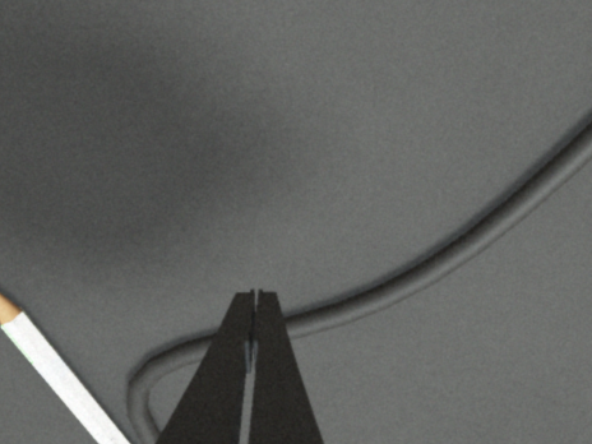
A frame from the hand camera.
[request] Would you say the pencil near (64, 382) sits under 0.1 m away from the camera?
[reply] Nope.
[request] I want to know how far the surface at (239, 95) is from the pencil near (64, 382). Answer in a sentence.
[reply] The distance is about 0.104 m.
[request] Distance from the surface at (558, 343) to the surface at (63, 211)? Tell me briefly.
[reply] Just about 0.148 m.
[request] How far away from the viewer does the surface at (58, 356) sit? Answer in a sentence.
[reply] The surface at (58, 356) sits about 0.199 m away.
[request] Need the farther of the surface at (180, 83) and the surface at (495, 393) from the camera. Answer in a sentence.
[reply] The surface at (495, 393) is deeper.
